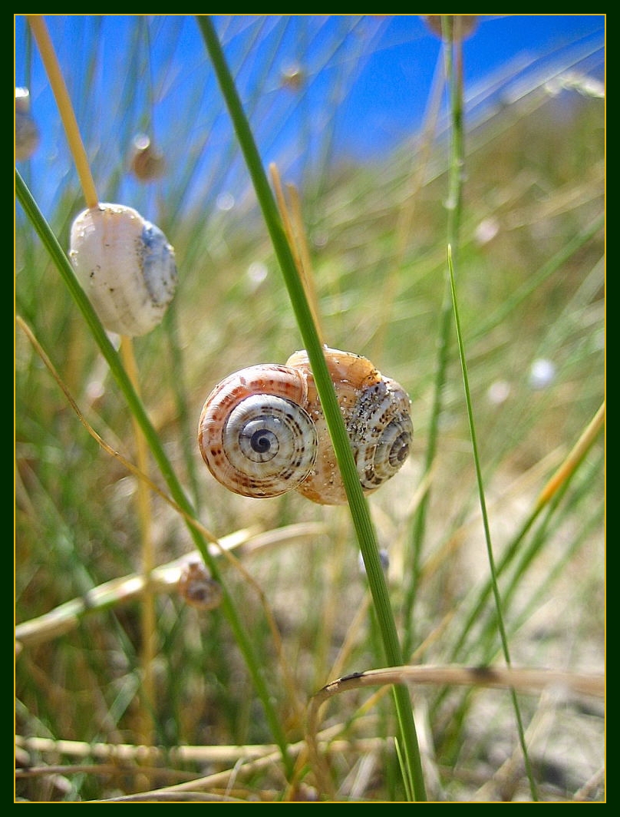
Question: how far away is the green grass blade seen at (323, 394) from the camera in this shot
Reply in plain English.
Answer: 9.2cm or so.

